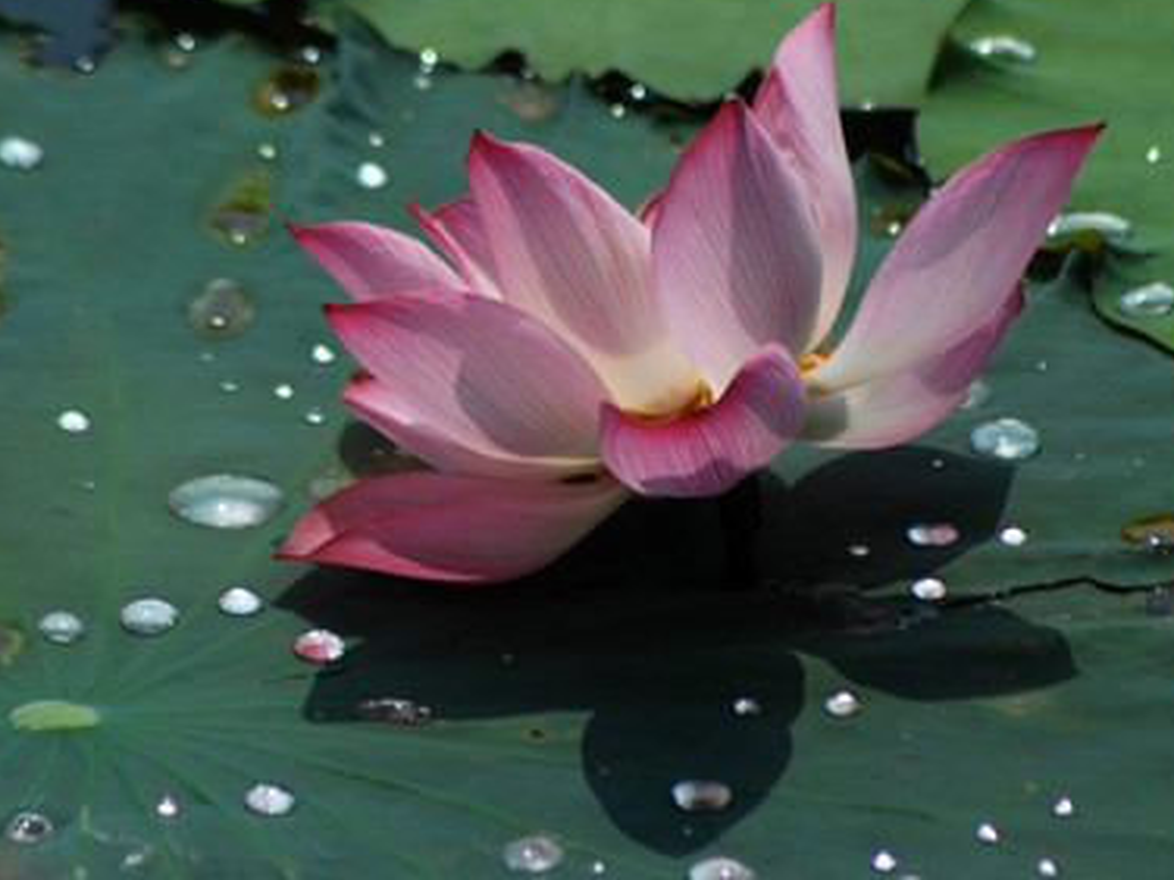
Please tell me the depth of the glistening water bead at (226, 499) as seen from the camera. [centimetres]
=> 61 cm
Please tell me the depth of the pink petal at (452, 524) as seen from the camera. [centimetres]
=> 57 cm
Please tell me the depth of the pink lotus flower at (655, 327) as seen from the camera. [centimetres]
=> 57 cm
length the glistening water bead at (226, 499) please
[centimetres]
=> 2 cm
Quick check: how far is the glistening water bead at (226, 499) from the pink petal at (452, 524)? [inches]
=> 2 in
